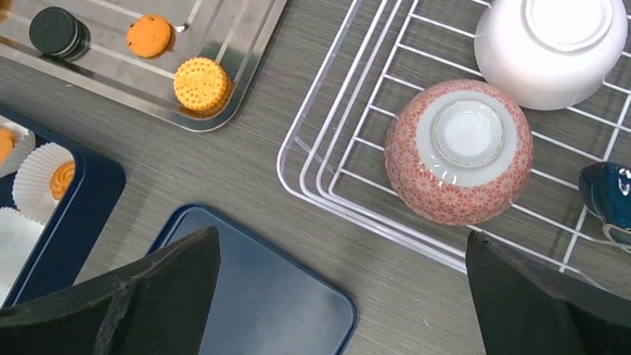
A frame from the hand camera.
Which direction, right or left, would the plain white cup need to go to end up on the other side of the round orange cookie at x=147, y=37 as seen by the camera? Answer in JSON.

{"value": "left"}

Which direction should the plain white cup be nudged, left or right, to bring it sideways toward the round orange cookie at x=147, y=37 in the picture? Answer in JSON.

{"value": "left"}

